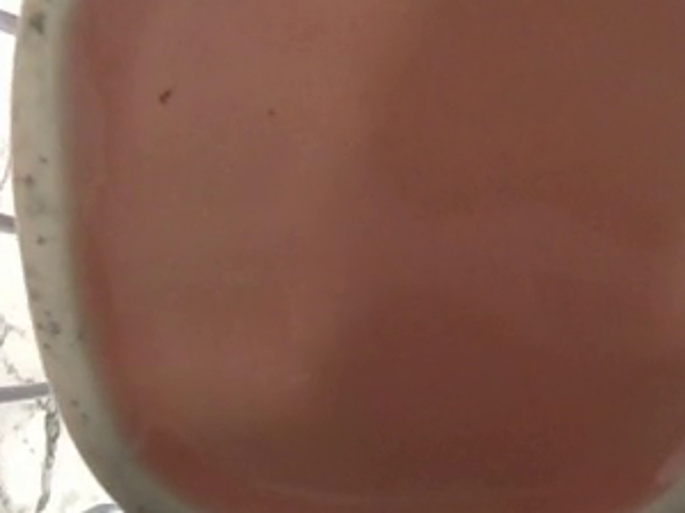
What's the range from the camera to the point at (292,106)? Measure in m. about 0.073 m
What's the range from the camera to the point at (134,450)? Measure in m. about 0.079 m
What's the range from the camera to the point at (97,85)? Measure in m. about 0.077 m
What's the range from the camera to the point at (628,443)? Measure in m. about 0.072 m
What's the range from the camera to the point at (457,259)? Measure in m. about 0.072 m
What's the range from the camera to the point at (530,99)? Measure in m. about 0.069 m
